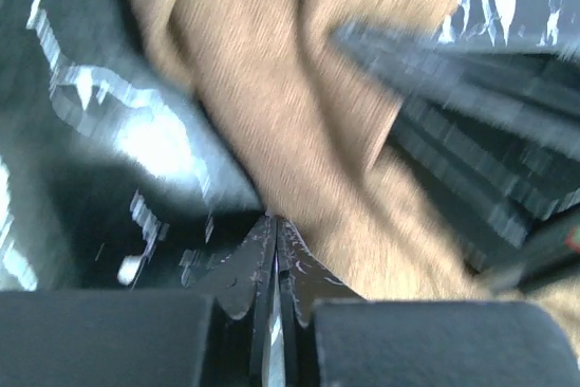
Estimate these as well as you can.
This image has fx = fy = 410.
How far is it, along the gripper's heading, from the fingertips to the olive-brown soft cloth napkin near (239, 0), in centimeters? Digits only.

3.9

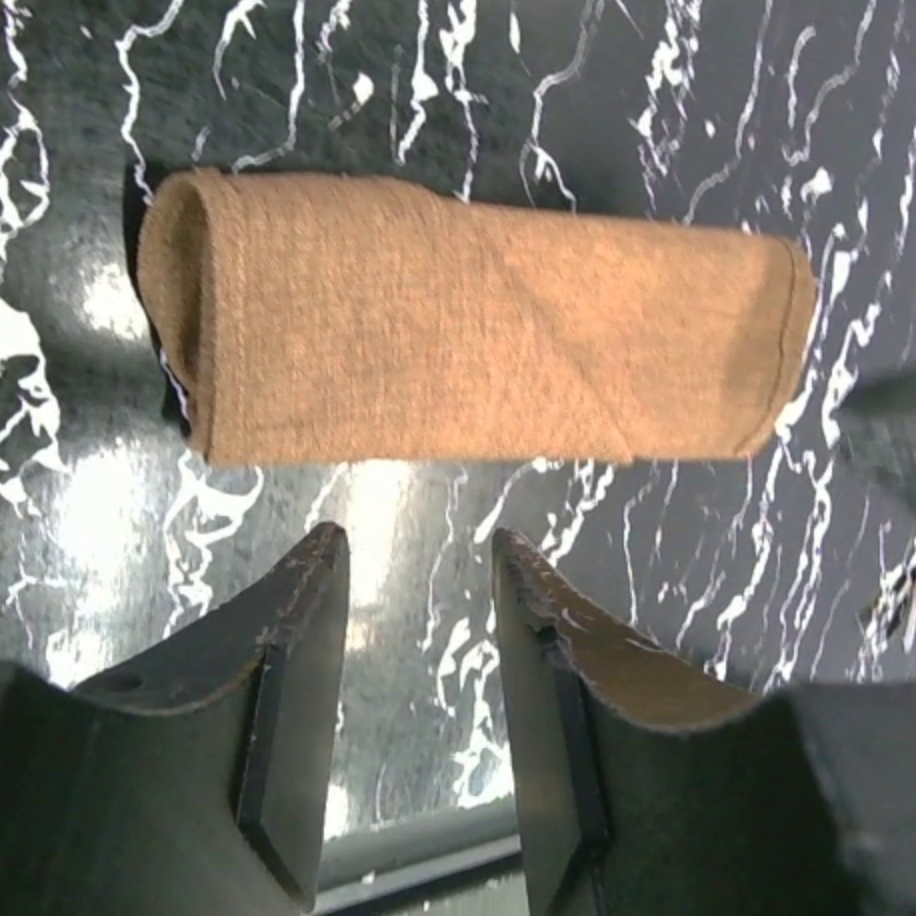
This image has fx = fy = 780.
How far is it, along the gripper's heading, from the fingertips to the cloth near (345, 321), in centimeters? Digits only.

7.7

